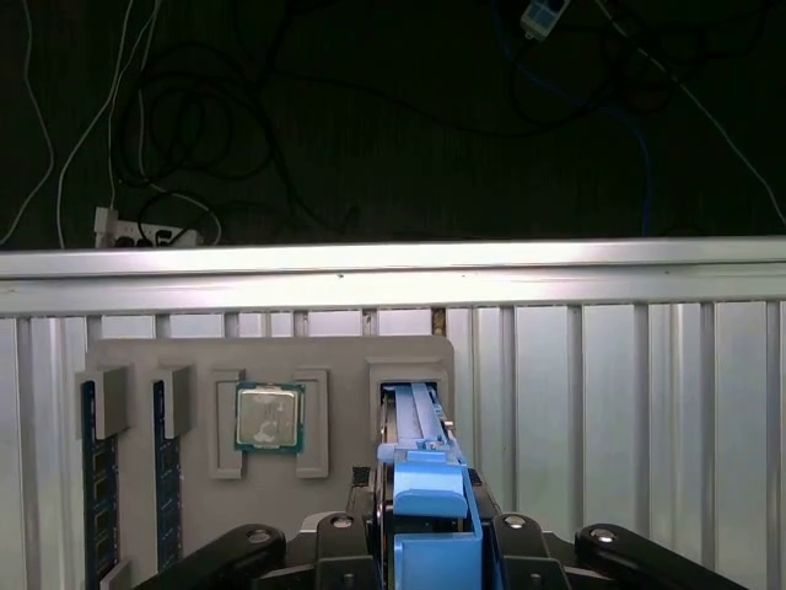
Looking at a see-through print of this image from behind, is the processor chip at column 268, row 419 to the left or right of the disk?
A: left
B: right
B: right
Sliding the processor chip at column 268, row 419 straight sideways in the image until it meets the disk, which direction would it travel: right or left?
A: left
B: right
B: right
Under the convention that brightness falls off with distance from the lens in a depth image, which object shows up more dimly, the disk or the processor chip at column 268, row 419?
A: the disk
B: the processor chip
B: the processor chip
